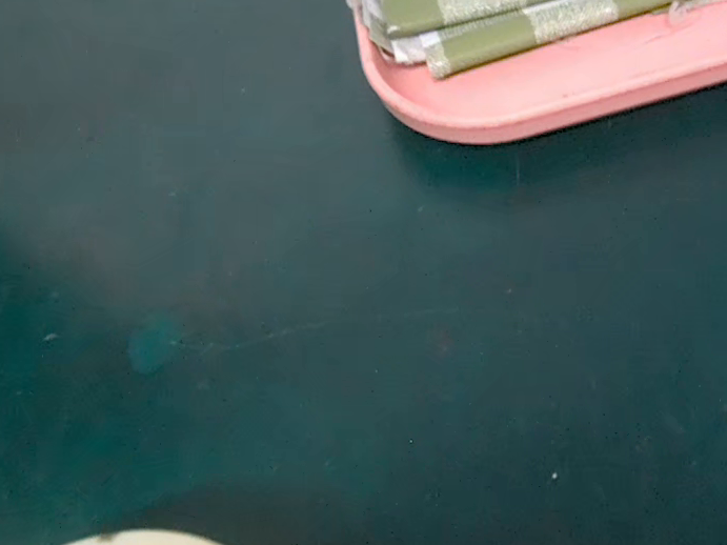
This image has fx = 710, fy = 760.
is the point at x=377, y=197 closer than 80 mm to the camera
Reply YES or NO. NO
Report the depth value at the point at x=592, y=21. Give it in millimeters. About 193 mm from the camera.
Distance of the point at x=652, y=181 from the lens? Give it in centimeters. Looks like 17 cm.
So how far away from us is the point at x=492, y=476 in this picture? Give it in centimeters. It's roughly 14 cm from the lens.
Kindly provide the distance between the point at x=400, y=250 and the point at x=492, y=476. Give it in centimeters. Just about 6 cm.
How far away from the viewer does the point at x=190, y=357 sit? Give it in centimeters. Approximately 18 cm.
